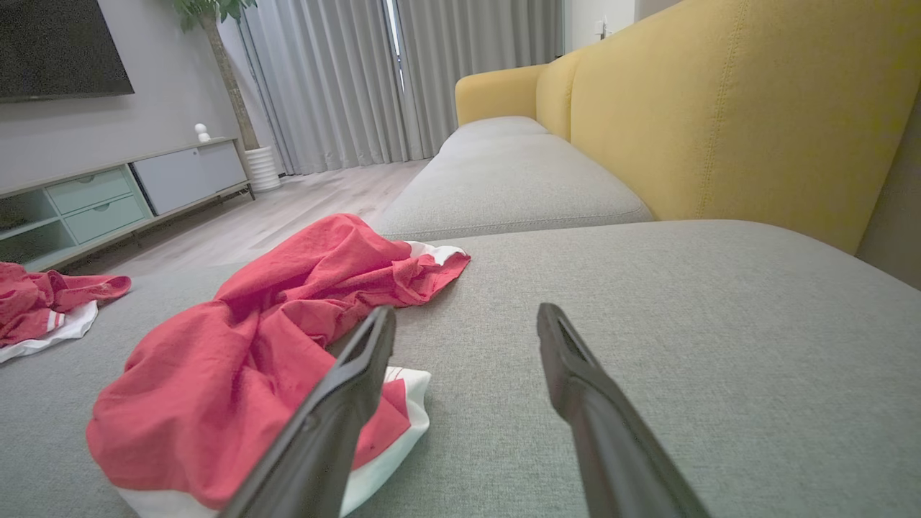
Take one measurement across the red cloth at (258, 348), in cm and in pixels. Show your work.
True span ~ 23.8 cm
Edge pixels: (118, 486), (375, 234)
Apparent span = sqrt((375 - 118)**2 + (486 - 234)**2) = 360 px
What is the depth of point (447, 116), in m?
3.448
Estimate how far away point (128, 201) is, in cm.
187.6
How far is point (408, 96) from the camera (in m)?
3.395
